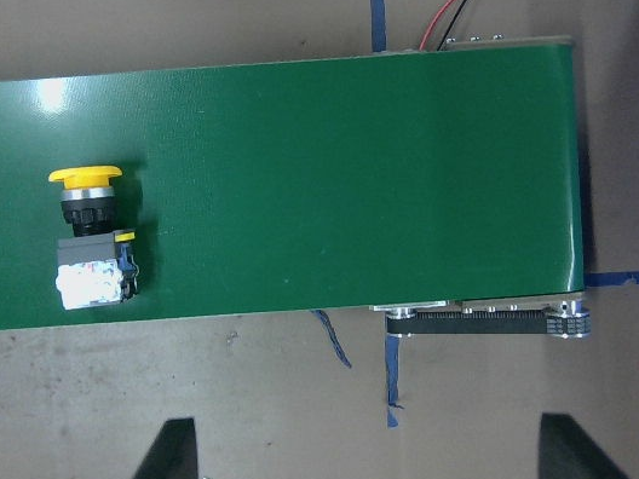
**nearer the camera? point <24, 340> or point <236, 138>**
point <236, 138>

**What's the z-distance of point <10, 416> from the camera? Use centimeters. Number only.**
42.0

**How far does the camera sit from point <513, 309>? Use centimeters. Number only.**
35.3

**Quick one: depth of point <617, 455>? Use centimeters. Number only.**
42.4

